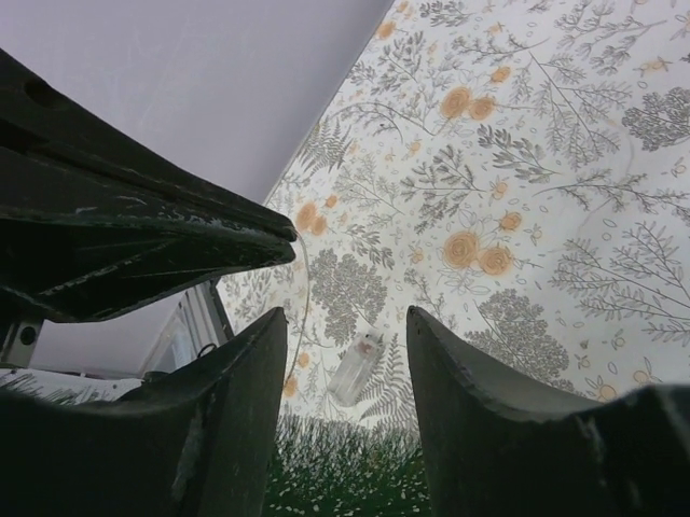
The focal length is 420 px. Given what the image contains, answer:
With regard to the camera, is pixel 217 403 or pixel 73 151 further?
pixel 73 151

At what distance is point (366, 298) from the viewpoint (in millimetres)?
496

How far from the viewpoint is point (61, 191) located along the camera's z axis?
10.4cm

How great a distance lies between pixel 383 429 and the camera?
42.6cm

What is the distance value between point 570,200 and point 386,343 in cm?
22.7

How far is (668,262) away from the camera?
296mm

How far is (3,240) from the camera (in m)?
0.12

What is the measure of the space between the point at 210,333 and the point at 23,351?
62.4 cm

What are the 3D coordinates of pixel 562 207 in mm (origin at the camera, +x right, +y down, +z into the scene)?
(184, -48, 362)

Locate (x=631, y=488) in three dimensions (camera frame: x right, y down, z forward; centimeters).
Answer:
(2.4, 1.9, 3.6)

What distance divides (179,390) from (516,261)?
352 mm

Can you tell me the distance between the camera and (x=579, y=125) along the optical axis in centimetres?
37.2

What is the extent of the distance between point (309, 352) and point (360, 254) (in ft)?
0.46

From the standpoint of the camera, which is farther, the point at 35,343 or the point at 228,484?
the point at 35,343

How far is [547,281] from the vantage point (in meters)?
0.35

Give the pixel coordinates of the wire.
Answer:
[308, 291]

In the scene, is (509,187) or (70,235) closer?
(70,235)

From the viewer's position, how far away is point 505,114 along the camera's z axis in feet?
1.42
